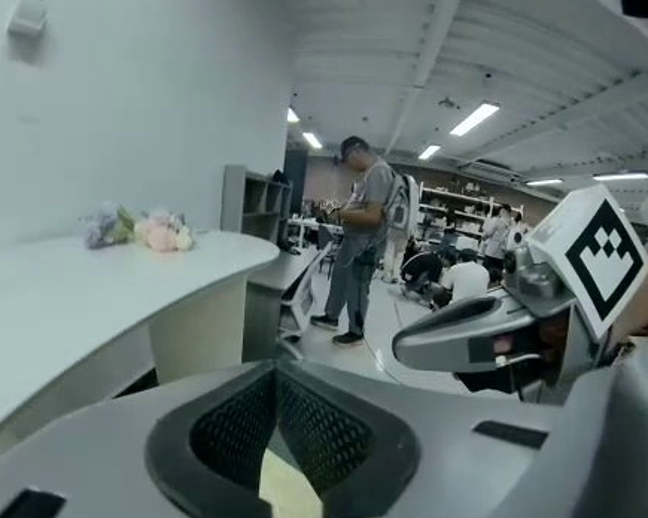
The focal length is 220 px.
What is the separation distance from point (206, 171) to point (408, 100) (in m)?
2.953

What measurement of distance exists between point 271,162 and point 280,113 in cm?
46.0

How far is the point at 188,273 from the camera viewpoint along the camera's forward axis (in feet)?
1.027

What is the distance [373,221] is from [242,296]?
1.164 m

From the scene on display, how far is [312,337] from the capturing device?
6.296ft

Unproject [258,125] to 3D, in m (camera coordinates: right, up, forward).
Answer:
(-0.409, 0.902, 1.320)

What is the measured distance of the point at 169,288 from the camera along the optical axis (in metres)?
0.254

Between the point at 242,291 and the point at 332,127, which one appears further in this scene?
the point at 332,127

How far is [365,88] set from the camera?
2.580 meters

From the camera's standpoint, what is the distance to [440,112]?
2.991 m

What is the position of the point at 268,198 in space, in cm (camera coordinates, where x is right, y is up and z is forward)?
(-37.6, 42.5, 149.6)

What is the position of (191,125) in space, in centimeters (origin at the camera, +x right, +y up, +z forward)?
(-52.9, 56.7, 74.0)

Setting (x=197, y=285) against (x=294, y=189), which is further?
(x=294, y=189)

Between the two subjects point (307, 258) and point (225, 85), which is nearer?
point (225, 85)

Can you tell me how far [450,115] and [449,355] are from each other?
412.1cm

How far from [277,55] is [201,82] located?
1.071 m

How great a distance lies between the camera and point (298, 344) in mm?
1786

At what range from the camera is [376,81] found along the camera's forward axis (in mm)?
2398

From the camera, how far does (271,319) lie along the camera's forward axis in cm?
125.5

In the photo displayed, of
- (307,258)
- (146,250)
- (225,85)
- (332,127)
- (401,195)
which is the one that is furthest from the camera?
(332,127)

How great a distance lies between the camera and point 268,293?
119.0 centimetres

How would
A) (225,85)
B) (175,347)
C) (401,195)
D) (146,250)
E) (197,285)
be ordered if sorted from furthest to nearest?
(401,195), (225,85), (175,347), (146,250), (197,285)

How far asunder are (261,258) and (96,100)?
2.145 ft
